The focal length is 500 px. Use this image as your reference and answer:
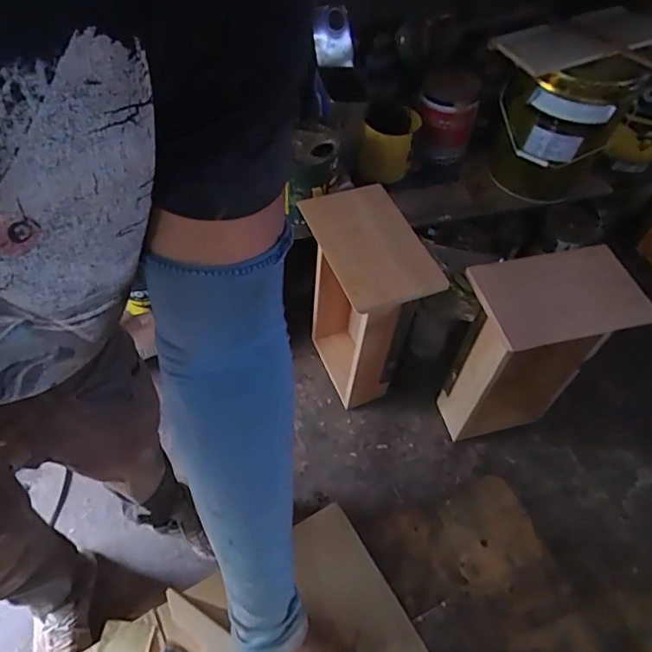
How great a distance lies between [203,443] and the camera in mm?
354

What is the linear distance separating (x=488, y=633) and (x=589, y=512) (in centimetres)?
72.6

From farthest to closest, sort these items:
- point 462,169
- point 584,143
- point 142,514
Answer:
point 462,169
point 584,143
point 142,514

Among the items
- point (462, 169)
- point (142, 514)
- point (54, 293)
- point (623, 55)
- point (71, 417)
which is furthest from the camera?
point (462, 169)

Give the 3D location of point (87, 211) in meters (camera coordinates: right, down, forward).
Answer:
(-0.109, -0.053, 0.230)

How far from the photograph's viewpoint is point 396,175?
135.9cm

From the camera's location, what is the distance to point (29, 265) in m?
0.234

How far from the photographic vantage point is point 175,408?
0.349 meters

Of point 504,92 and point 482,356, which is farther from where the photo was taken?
point 504,92

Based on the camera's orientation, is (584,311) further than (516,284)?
No

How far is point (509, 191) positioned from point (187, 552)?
4.314ft

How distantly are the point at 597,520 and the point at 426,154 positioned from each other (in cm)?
112.1

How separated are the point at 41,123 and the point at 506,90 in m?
1.475

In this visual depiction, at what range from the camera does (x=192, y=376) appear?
1.094ft

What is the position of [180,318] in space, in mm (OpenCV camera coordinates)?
(-88, -4, 303)

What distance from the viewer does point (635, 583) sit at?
124.7 cm

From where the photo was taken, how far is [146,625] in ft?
2.367

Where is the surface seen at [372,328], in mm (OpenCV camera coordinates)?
(102, 5, 1109)

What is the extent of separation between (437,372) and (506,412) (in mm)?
238

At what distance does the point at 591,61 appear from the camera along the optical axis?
3.836 feet

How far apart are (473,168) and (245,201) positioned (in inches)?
56.47

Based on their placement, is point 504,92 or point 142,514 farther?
point 504,92

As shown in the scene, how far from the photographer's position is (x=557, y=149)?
134.3 centimetres
